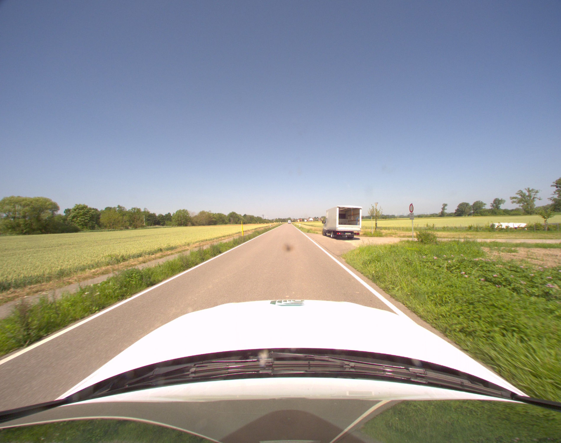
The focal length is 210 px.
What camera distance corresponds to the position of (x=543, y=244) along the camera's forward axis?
1296 centimetres

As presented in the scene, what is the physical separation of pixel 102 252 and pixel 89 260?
16.6 feet

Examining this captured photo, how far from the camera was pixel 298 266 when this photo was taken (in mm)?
6962

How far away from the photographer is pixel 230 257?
9632mm

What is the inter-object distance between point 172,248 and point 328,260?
13.7 m

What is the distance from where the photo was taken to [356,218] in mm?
18722

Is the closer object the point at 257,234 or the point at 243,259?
the point at 243,259

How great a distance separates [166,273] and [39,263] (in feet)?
28.4

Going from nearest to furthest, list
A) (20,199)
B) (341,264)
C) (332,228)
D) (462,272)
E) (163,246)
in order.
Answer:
(462,272) < (341,264) < (163,246) < (332,228) < (20,199)

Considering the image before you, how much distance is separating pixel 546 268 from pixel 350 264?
18.9 feet

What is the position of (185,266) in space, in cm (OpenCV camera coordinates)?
(-363, 167, 770)

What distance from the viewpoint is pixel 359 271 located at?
620 centimetres

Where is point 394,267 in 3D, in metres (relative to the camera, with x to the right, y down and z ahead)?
(2.84, 1.20, 5.42)

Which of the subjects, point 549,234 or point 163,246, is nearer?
point 163,246

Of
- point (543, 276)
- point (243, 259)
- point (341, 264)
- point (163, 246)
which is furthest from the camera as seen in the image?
point (163, 246)

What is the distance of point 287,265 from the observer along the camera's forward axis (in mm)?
7241

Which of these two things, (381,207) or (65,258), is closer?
(65,258)

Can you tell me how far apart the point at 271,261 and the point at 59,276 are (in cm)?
861

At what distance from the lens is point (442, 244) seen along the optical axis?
12095 millimetres

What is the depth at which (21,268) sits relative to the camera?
8.86 metres

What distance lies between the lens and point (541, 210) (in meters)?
26.6

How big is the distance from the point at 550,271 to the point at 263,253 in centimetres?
937

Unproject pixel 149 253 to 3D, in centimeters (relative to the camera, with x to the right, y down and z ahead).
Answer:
(-896, 216, 1388)
